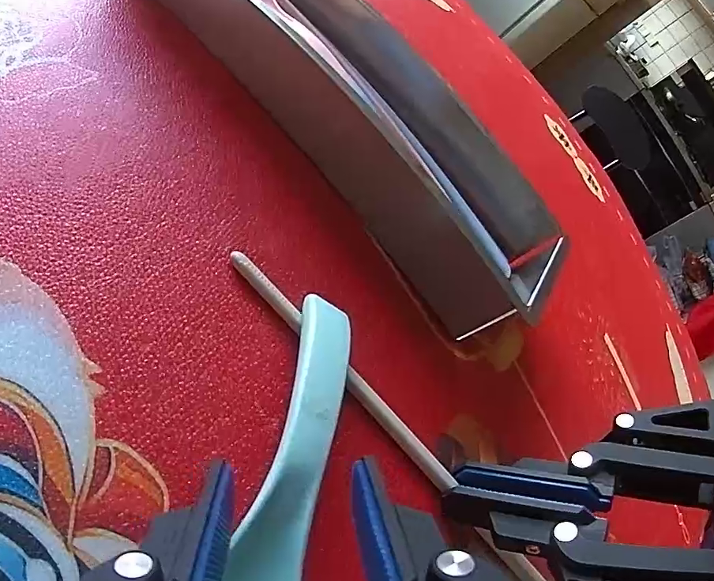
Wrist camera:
Pixel (x=693, y=209) has a depth from the camera of 283.7 centimetres.
Looking through the camera, the white chopstick located at (x=373, y=401) is about 16.8 centimetres away.
From the look of it, the mint-green ceramic spoon located at (x=317, y=386) is 13.7 centimetres from the camera.
Of pixel (x=585, y=456) and the tray located at (x=294, y=60), the one sitting further away is the tray located at (x=294, y=60).
Given pixel (x=387, y=383) and pixel (x=619, y=526), the farther one from the lens is pixel (x=619, y=526).
In camera coordinates, pixel (x=422, y=545) has a depth of 8.7 centimetres.
The scene depth at pixel (x=636, y=529) is 26.6 centimetres.
